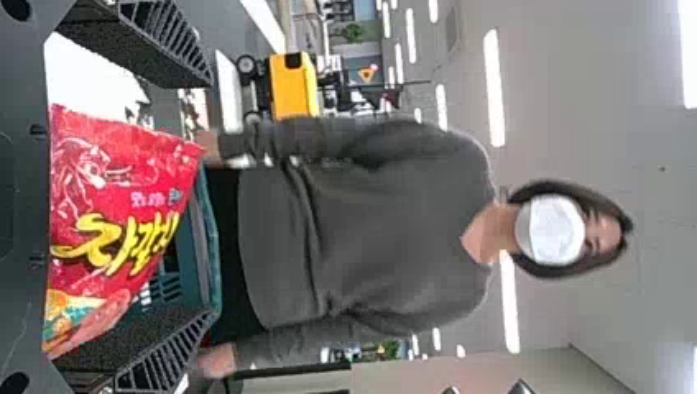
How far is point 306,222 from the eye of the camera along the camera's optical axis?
2.799ft

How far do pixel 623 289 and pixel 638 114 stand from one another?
3.811 ft

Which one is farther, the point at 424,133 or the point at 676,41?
the point at 676,41

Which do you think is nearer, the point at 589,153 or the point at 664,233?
the point at 664,233

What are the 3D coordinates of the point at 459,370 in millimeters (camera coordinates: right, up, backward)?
(862, -1366, -2760)

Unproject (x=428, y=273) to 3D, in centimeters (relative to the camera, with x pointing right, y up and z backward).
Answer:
(18.3, -18.0, -82.1)

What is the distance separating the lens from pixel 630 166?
7.270ft

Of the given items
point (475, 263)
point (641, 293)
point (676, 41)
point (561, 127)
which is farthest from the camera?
point (561, 127)

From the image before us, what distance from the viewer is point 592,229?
0.791 m

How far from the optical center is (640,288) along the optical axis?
2.243 metres

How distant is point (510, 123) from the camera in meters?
3.758

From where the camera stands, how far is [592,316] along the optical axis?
8.934ft

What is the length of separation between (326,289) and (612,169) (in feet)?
7.874

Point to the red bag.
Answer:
(115, 197)

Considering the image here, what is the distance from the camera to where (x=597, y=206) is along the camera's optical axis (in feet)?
2.655

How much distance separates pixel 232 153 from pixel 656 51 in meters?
2.385

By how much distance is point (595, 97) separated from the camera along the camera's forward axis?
2.459m

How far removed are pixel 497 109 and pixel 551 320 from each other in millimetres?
2254
